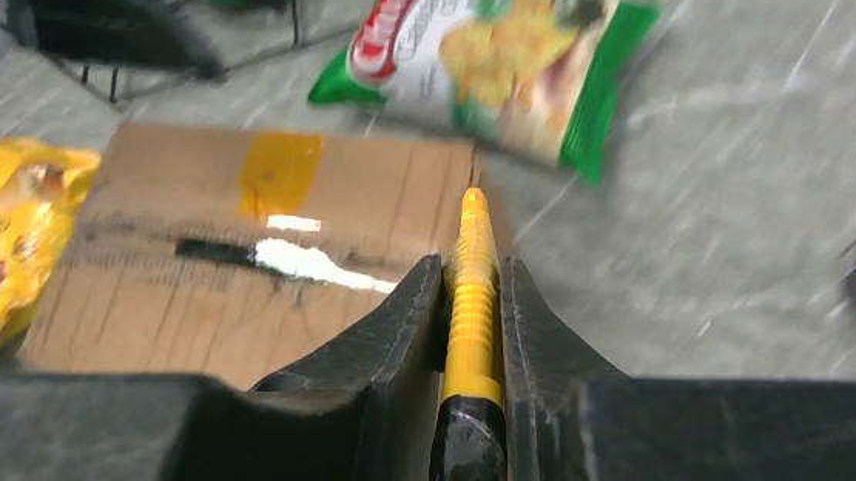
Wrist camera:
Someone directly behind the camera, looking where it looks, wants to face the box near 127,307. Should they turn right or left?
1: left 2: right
1
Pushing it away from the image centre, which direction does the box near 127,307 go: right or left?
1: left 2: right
1
